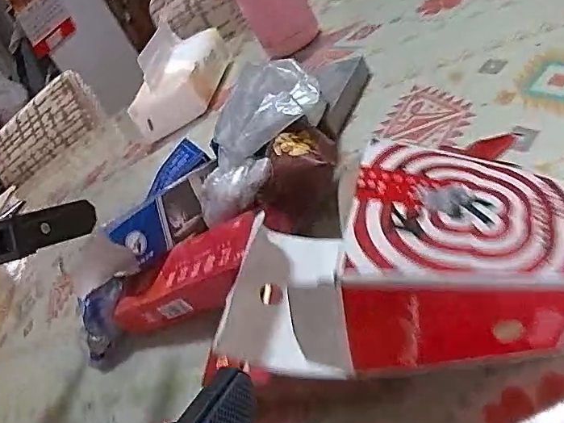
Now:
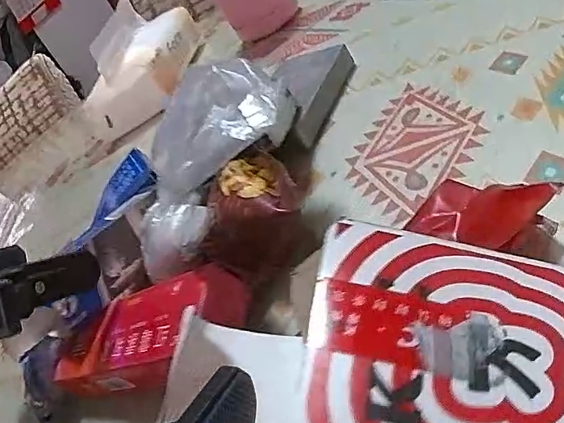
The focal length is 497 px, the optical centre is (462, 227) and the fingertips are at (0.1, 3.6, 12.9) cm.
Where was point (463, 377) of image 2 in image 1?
[446, 211]
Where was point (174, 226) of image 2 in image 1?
[235, 181]
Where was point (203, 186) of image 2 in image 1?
[259, 152]
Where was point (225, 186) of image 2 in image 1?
[278, 149]
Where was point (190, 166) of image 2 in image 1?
[248, 137]
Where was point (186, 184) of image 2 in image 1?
[245, 151]
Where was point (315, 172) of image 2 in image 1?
[342, 151]
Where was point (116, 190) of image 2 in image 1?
[170, 170]
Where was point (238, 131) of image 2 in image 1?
[289, 109]
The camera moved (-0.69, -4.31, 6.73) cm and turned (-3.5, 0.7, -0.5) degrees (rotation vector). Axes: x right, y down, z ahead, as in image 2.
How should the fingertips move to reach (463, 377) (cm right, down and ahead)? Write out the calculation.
Match in image 1: (446, 211)
Lens distortion: small
Without the rotation = (446, 211) rotated by (3.5, -0.7, 0.5) degrees = (440, 180)
Parallax in y = 180 - 377 = -197 px
Pixels from centre = 180 - 227 = -47 px
Depth = (focal length * move down - pixels from centre * move ahead) / parallax = (497 * (-4.31) - (-47) * 6.73) / (-197) = (-2142.07 - (-316.31)) / (-197) = -1825.76 / (-197) = 9.3 cm
Right of the camera = (x - centre x) * depth / focal length = (463 - 462) * 9.3 / 497 = 0.0 cm
Down from the camera = (y - centre y) * depth / focal length = (377 - 227) * 9.3 / 497 = 2.8 cm
From the fingertips = (right, down, depth) - fingertips = (0.0, 2.8, 9.3) - (0.1, 3.6, 12.9) = (-0.1, -0.8, -3.6) cm
Would closing now pinch that exact spot? maybe
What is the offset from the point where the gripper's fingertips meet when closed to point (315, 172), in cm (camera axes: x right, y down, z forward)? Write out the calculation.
Match in image 1: (342, 151)
Lens distortion: small
Without the rotation = (342, 151) rotated by (3.5, -0.7, 0.5) degrees = (335, 118)
Parallax in y = 118 - 172 = -54 px
Pixels from centre = 118 - 227 = -109 px
Depth = (focal length * move down - pixels from centre * move ahead) / parallax = (497 * (-4.31) - (-109) * 6.73) / (-54) = (-2142.07 - (-733.57)) / (-54) = -1408.5 / (-54) = 26.1 cm
Right of the camera: about -8.0 cm
Down from the camera: about -3.0 cm
From the fingertips = (right, down, depth) - fingertips = (-8.0, -3.0, 26.1) - (0.1, 3.6, 12.9) = (-8.1, -6.6, 13.2) cm
Would closing now pinch that exact spot? no
